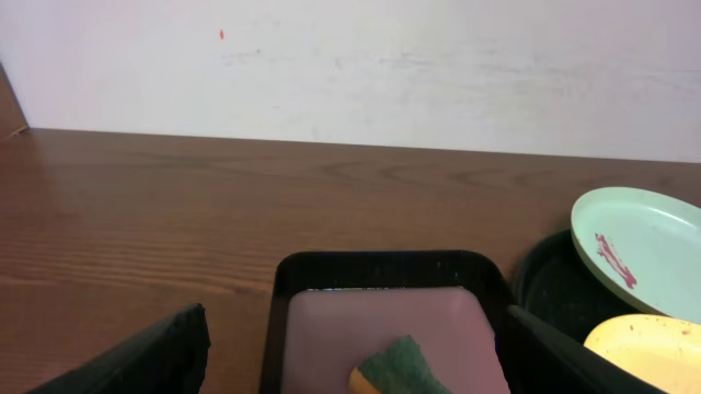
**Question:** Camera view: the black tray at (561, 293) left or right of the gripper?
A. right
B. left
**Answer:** A

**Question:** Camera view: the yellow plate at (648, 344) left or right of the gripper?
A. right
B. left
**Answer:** A

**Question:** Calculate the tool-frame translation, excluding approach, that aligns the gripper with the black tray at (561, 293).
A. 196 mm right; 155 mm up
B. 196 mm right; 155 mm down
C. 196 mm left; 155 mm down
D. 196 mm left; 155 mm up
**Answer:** B

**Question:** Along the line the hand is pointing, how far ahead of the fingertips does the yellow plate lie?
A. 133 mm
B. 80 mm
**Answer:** A

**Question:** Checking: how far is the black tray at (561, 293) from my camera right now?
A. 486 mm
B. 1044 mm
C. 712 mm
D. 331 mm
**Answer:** D

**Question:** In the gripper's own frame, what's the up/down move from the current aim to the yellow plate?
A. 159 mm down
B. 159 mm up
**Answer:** A

